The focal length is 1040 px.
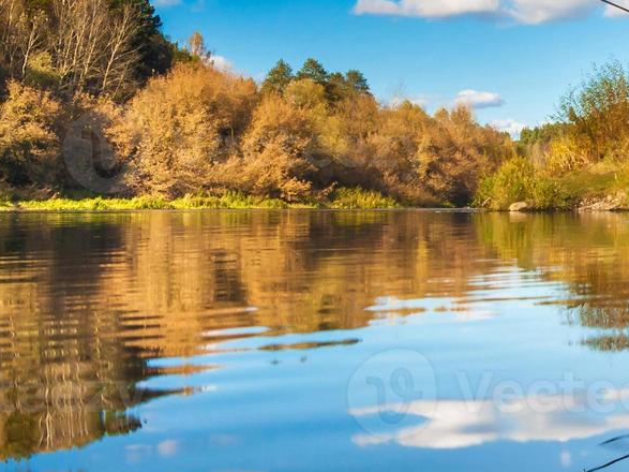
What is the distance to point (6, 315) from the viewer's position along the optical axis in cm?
614

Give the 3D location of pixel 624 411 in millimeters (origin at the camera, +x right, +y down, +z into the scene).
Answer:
(961, 547, 3180)

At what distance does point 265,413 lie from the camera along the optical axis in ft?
11.2

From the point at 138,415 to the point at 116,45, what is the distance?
55.1 meters

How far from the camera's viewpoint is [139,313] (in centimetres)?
629

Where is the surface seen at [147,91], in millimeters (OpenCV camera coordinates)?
(-7423, -6543, 48471)

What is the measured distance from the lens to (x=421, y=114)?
61069 millimetres

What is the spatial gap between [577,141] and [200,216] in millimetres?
11344

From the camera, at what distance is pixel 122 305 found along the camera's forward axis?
6.73 meters

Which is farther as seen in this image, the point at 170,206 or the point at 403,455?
the point at 170,206

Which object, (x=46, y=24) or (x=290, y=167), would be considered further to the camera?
(x=46, y=24)

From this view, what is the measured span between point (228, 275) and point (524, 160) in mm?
20743

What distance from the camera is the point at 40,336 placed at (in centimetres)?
522

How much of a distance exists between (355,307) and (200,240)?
30.3 feet

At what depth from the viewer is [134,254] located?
475 inches

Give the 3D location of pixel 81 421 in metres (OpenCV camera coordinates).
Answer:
(-0.70, 0.56, 3.37)

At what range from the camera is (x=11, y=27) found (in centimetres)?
5560

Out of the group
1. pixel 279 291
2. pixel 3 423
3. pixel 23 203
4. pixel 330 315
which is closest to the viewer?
pixel 3 423

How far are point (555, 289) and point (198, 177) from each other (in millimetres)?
39509

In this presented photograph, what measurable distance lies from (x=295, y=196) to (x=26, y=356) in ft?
141

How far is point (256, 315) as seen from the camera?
613 cm

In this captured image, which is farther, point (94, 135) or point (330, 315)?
point (94, 135)

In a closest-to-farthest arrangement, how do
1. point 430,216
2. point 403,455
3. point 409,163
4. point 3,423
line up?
point 403,455 → point 3,423 → point 430,216 → point 409,163
